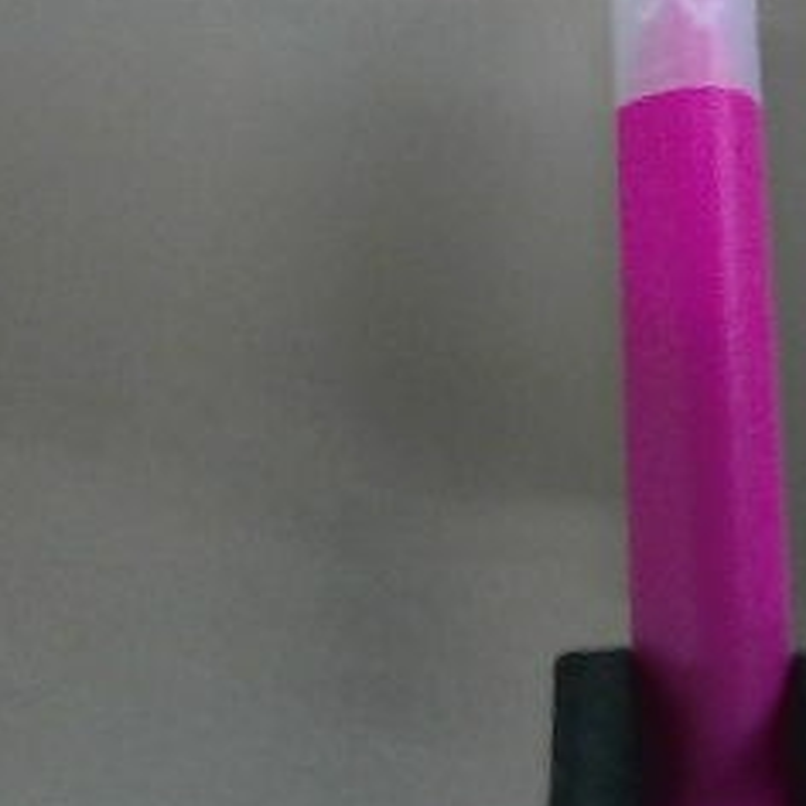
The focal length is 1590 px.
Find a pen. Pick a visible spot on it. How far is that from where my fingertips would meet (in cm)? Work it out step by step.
Where the fingertips would meet: at (711, 759), depth: about 16.0 cm
Pen: at (705, 452), depth: about 15.3 cm
Ahead = object depth - fingertip depth = 15.3 - 16.0 = -0.7 cm
Right of the fingertips: about -0.1 cm
Down from the fingertips: about -3.2 cm
Distance = sqrt(ahead^2 + right^2 + down^2) = sqrt((-0.7)^2 + (-0.1)^2 + (-3.2)^2) = 3.3 cm
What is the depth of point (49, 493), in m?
0.188
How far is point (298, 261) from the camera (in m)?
0.194
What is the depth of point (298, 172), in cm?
19.5
